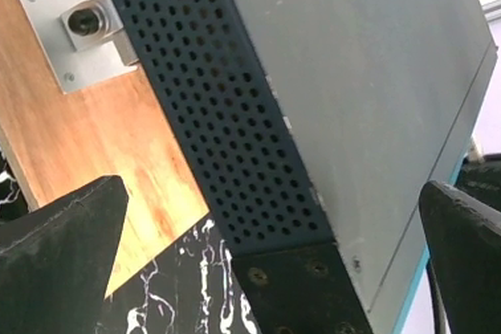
Looking at this photo, what's the depth of the small metal bracket at pixel column 80, row 31 in cm? Round it. Digits only. 44
sideways move needed to align with the small metal bracket at pixel column 80, row 31 in cm? Round it. left by 17
